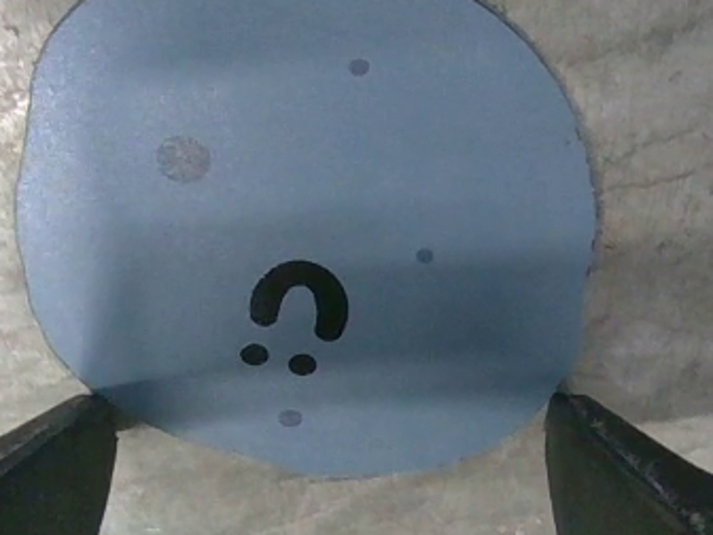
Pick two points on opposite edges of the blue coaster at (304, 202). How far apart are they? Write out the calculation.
True size ≈ 8.1 cm
Opposite edges: (22, 168), (591, 250)
Apparent size = sqrt((591 - 22)^2 + (250 - 168)^2) = 575 px
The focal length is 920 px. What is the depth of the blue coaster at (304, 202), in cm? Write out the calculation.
Depth = focal length * true size / apparent size = 920 * 8.1 / 575 = 13.0 cm
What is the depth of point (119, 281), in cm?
13.6
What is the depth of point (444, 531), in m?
0.169
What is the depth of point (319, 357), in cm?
14.4
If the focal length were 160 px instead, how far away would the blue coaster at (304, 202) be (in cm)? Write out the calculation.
Depth = focal length * true size / apparent size = 160 * 8.1 / 575 = 2.3 cm
